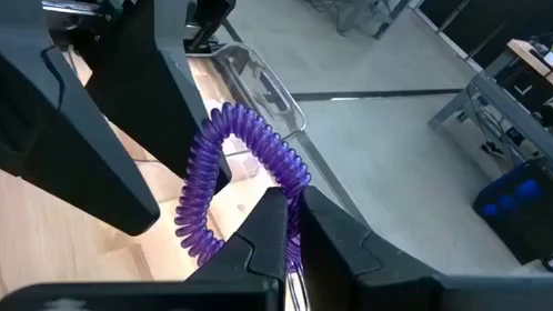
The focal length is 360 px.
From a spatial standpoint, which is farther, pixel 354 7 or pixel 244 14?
pixel 354 7

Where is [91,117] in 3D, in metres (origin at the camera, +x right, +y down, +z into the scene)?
(-0.047, -0.010, 0.089)

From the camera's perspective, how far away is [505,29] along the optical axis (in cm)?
412.9

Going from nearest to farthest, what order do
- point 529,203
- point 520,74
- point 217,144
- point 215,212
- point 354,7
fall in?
point 217,144 → point 215,212 → point 529,203 → point 520,74 → point 354,7

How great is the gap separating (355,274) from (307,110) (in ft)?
7.559

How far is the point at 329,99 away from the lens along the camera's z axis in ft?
8.410

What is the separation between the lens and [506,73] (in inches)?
100.25

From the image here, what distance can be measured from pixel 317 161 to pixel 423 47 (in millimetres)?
3074

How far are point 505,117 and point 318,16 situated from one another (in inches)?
73.50

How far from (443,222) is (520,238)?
512 mm

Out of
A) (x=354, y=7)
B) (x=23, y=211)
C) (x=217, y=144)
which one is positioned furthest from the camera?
(x=354, y=7)

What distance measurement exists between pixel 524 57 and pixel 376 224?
1.522 metres

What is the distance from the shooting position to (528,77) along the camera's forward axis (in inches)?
96.18

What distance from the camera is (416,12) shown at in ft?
15.952

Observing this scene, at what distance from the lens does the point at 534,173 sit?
219.6 centimetres

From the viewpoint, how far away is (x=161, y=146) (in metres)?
0.129

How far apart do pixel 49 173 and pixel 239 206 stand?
38.2 centimetres

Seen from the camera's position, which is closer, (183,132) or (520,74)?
(183,132)

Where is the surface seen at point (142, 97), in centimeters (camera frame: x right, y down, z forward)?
(-4.9, -2.1, 13.0)

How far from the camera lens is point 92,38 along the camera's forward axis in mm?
138

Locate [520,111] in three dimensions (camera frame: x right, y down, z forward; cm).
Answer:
(160.9, -29.1, 241.6)

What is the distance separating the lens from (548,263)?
2394 mm
